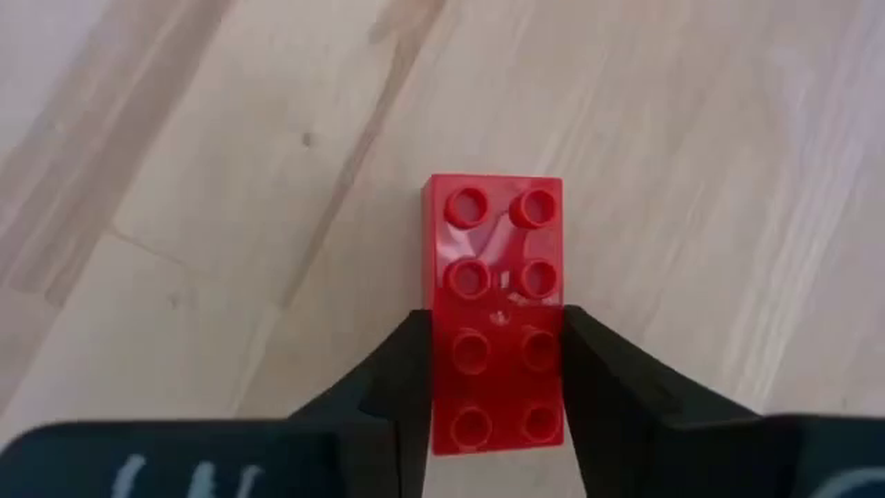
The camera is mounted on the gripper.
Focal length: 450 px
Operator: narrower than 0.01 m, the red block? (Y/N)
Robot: N
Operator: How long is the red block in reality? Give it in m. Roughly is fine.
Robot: About 0.06 m, I think.
